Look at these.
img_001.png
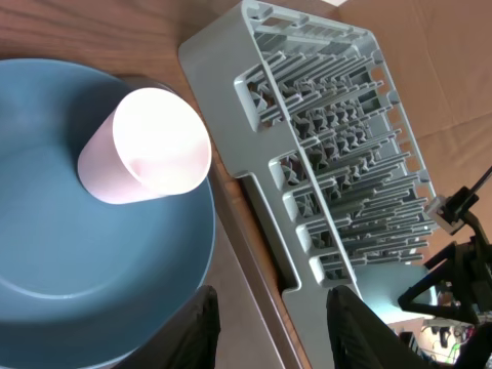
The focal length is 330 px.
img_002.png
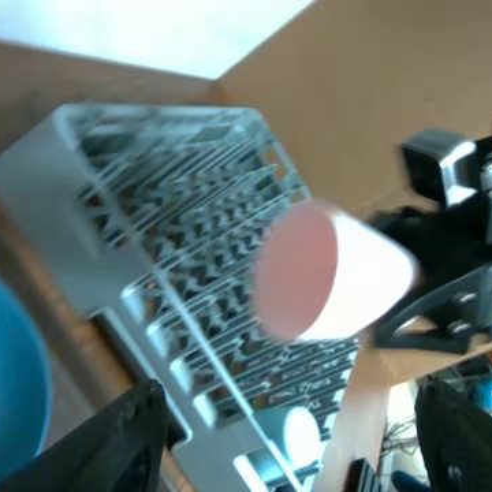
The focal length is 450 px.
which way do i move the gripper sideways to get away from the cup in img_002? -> left
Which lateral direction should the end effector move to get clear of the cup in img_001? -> right
